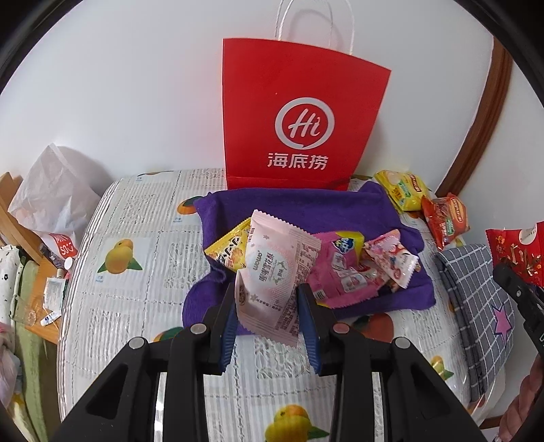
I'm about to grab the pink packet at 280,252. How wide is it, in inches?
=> That'd be about 1.4 inches.
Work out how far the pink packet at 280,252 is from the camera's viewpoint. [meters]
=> 0.122 meters from the camera.
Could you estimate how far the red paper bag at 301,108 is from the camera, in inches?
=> Roughly 9.3 inches from the viewpoint.
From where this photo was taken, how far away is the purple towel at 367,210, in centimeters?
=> Around 37.0 centimeters.
